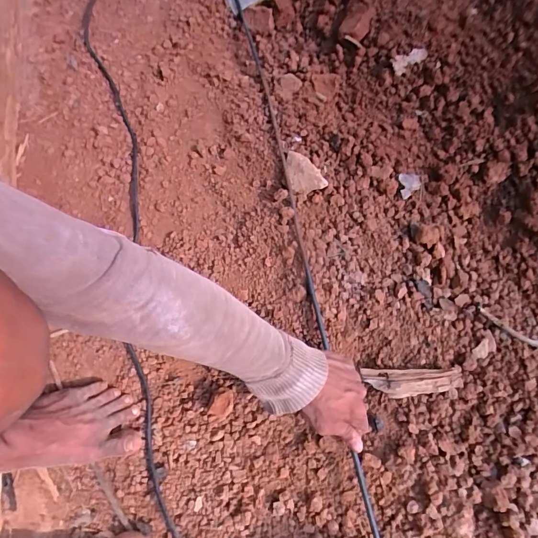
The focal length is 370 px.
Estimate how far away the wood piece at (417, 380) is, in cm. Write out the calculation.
Endpoints: (363, 382), (462, 381)
Actual size ≈ 14.2 cm
Size in the image = √((462 − 363)² + (382 − 381)²) = 99 px
Distance = focal length × actual size / size in the image = 370 × 14.2 / 99 = 53.1 cm
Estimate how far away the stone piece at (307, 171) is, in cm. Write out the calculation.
Endpoints: (289, 150), (308, 194)
Actual size ≈ 8.5 cm
Size in the image = √((308 − 289)² + (194 − 150)²) = 48 px
Distance = focal length × actual size / size in the image = 370 × 8.5 / 48 = 65.5 cm
